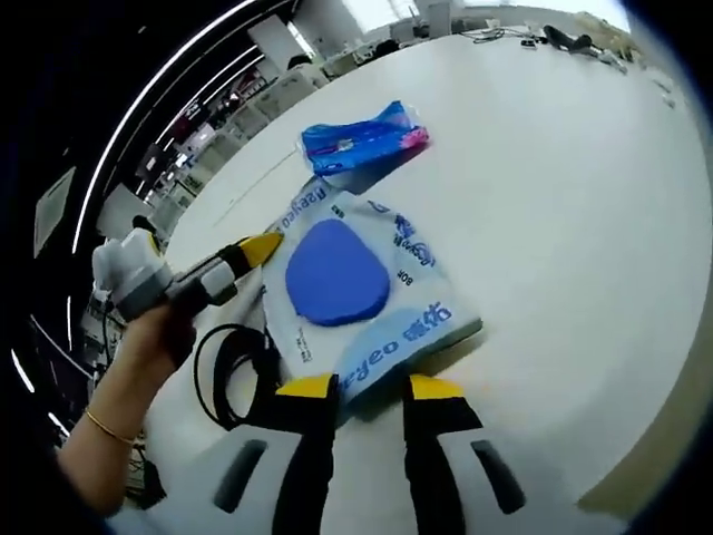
For this image, determine the depth of the wipes pack at (354, 292). (Unit: inches)
Approx. 6.2 inches.

how much further back is the spot at pixel (211, 124) compared to the spot at pixel (478, 120)
(Unit: inches)
Approx. 79.2 inches.

Please report the distance between the lens and the spot at pixel (218, 204). (Unit: inches)
Approx. 19.9 inches.

The spot at pixel (256, 322) is it farther from camera than the white counter at (558, 190)? Return a boolean.
True

How far back from the lens is the spot at pixel (299, 149) in inches?
Approx. 15.6 inches.

